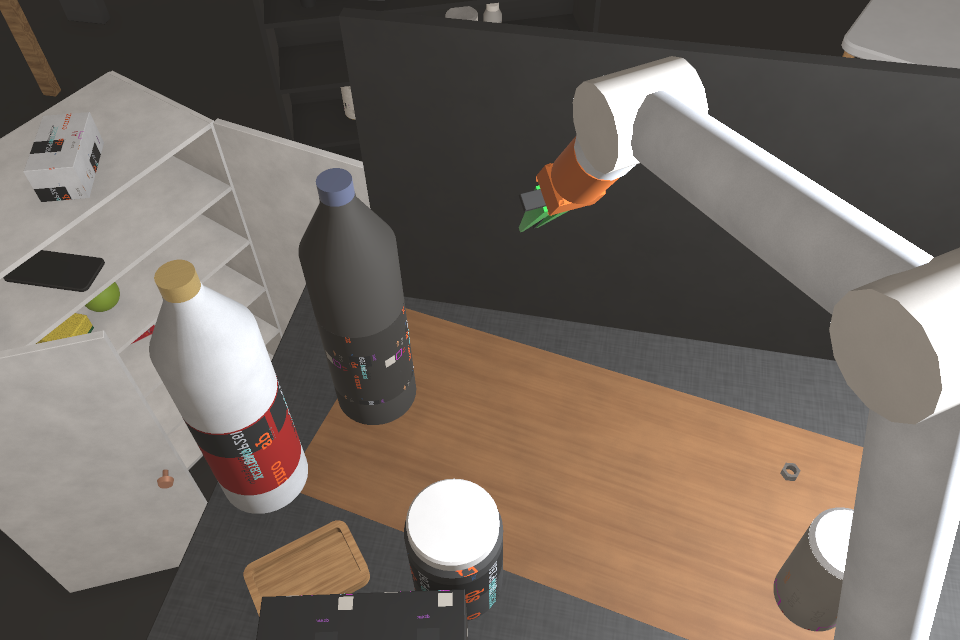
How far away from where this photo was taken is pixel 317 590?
779mm

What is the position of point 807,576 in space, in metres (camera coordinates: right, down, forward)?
(0.275, 0.215, 0.693)

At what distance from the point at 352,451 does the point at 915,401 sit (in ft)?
1.99

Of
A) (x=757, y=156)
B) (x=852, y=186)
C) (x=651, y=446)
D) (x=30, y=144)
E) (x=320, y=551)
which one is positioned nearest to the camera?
(x=757, y=156)

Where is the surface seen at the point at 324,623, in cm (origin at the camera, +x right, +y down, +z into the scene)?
(-12.6, 24.6, 67.0)

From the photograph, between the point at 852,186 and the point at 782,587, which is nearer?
the point at 782,587

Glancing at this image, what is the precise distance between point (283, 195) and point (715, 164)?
1142mm

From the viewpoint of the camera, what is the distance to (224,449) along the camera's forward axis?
73.2 centimetres

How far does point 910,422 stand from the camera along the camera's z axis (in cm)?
38.8

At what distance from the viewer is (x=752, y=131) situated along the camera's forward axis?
3.399 ft

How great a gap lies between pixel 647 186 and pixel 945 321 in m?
0.80

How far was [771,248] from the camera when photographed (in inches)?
18.31

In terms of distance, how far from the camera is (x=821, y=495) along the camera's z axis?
83.4 cm

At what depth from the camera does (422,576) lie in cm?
69.4

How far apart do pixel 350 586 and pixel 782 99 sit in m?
0.74

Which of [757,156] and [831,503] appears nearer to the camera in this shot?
[757,156]

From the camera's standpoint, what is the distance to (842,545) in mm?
673
